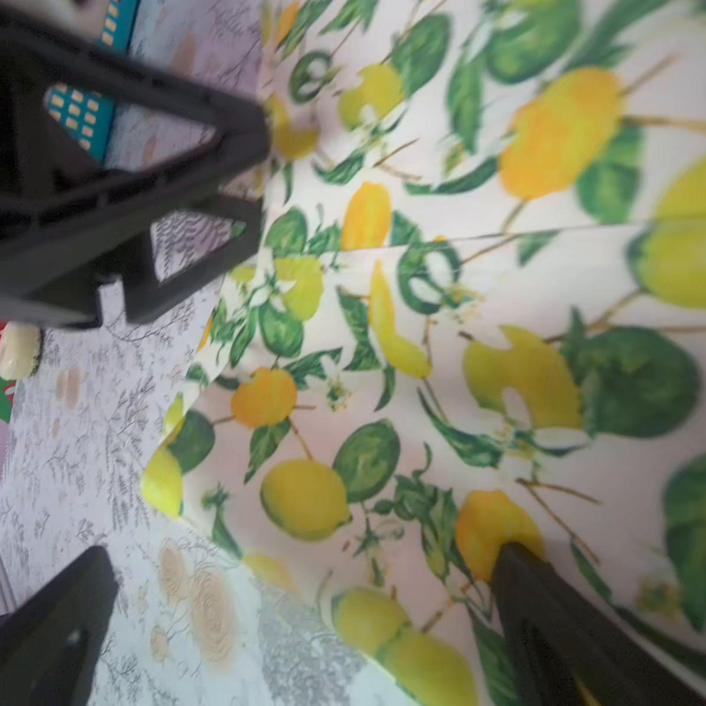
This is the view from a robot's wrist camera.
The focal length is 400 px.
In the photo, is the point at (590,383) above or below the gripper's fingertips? In the photo, the point at (590,383) is above the gripper's fingertips.
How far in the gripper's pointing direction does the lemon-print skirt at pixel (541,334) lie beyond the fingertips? 14 millimetres more.
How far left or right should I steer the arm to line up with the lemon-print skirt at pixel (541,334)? Best guess: 51 millimetres to the right.
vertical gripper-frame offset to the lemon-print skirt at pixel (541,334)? Shift 51 millimetres up to line up.
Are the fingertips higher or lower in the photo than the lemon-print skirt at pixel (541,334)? The fingertips are lower in the photo.
